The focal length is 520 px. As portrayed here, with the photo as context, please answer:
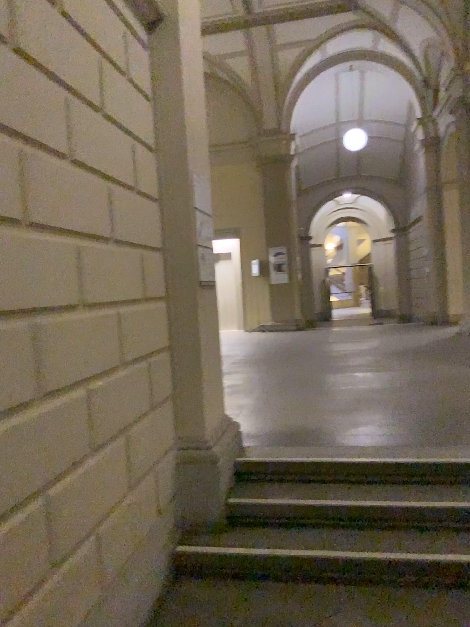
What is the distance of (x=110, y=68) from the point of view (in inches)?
94.3

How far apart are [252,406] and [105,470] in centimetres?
266

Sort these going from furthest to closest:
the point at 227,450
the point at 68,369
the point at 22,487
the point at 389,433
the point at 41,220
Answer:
the point at 389,433 → the point at 227,450 → the point at 68,369 → the point at 41,220 → the point at 22,487

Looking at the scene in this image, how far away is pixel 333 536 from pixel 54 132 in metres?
2.41

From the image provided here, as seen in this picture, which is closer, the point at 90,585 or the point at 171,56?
the point at 90,585

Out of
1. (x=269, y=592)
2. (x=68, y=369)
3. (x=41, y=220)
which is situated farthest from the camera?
(x=269, y=592)

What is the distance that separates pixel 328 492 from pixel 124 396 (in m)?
1.46

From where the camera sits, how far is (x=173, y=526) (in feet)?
9.53

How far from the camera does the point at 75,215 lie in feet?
6.56

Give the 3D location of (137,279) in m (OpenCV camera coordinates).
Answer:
(-0.49, -0.14, 2.63)

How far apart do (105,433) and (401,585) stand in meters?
1.63

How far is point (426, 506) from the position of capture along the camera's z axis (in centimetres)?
290

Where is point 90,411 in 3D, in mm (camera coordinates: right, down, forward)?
(-560, 409, 2031)

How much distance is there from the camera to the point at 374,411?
427 cm

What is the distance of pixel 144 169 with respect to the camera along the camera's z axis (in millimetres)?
2785

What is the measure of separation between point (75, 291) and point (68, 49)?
3.07ft

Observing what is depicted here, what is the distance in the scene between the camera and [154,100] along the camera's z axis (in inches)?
115

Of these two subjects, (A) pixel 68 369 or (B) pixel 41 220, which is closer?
(B) pixel 41 220

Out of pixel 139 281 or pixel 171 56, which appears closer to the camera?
pixel 139 281

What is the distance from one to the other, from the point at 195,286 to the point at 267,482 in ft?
4.28

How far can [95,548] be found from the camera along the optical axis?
2.01 meters

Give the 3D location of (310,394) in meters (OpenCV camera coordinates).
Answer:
(0.73, 0.83, 4.94)

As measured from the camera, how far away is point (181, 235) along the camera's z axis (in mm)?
3168
